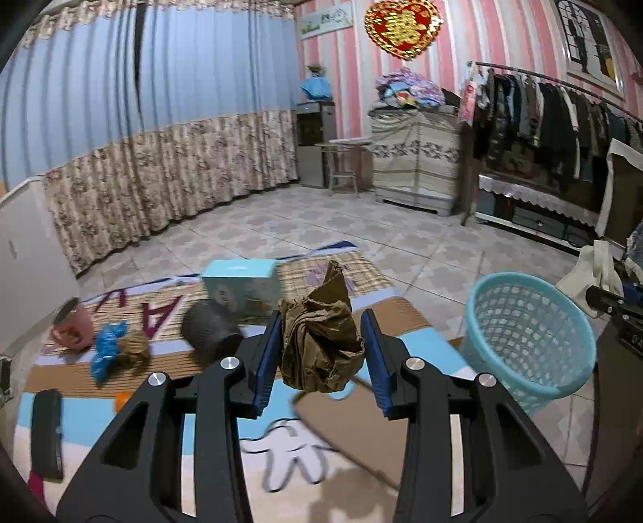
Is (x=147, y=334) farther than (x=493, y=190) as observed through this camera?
No

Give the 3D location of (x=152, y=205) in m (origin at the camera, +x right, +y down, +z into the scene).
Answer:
(-1.542, -0.461, 1.870)

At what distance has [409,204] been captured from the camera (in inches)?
81.76

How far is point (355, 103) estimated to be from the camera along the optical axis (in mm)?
2395

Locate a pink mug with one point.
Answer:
[72, 328]

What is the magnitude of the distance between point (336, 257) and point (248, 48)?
9.372 ft

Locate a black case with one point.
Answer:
(46, 435)

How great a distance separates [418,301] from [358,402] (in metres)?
0.93

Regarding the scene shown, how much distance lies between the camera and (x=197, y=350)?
25.3 cm

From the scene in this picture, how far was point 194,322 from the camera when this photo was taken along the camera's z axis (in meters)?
0.26

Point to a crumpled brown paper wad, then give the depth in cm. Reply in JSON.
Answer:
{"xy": [320, 346], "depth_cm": 9.7}

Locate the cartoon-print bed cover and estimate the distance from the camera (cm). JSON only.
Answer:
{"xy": [256, 462], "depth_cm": 16.2}

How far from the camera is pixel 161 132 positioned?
67.70 inches

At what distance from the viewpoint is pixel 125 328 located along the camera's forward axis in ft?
0.87

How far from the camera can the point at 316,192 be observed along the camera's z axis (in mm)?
2694

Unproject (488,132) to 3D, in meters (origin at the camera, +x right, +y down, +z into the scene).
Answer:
(1.305, -0.959, 1.439)

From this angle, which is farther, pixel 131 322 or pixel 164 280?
pixel 164 280

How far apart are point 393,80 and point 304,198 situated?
4.843ft

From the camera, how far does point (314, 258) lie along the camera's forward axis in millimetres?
479

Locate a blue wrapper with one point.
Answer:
[107, 352]

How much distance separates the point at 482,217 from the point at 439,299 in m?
1.18

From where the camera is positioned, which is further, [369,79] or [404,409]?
[369,79]
